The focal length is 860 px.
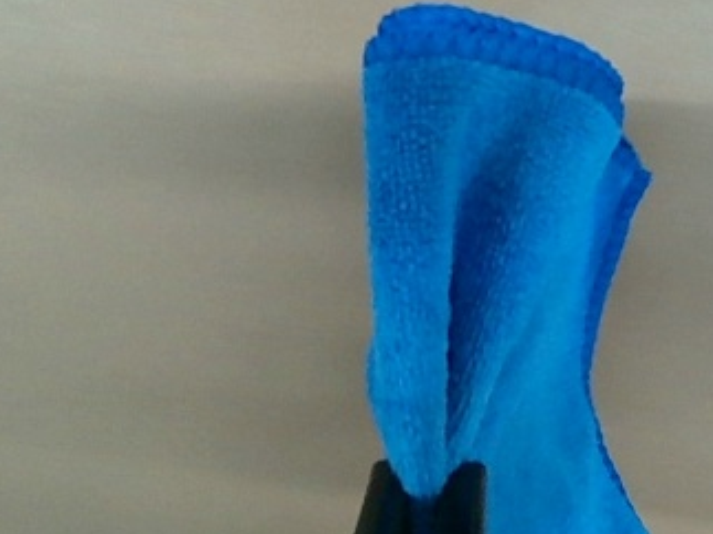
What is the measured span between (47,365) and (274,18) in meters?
0.167

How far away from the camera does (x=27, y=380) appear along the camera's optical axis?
0.367 meters

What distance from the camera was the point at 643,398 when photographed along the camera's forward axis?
288 millimetres

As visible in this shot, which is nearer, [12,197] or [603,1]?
[603,1]

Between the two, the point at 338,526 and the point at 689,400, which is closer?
the point at 689,400

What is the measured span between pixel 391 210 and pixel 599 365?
0.564 ft

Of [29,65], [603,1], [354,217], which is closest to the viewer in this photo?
[603,1]

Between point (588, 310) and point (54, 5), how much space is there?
22.4 centimetres

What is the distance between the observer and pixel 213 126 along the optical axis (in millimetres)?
318

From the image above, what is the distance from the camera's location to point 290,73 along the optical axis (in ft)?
0.997

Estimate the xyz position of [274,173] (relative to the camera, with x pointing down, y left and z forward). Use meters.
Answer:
(-0.034, 0.029, 0.314)

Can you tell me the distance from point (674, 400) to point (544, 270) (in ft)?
0.523

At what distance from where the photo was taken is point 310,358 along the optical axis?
12.83 inches

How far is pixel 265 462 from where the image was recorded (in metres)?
0.341

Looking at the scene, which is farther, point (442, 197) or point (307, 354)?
point (307, 354)

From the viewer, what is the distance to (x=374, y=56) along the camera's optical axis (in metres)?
0.143

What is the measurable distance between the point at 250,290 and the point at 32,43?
124 mm

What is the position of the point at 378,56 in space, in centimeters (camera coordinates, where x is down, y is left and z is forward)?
(-3.5, -0.4, 14.2)

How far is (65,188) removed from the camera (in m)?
0.343

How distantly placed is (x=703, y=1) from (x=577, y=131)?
0.456 ft

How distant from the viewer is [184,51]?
31.5 cm

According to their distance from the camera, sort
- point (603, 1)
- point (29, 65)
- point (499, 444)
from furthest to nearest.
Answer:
point (29, 65) > point (603, 1) > point (499, 444)

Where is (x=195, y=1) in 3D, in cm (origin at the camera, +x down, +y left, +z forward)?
(-9.5, 5.7, 30.9)
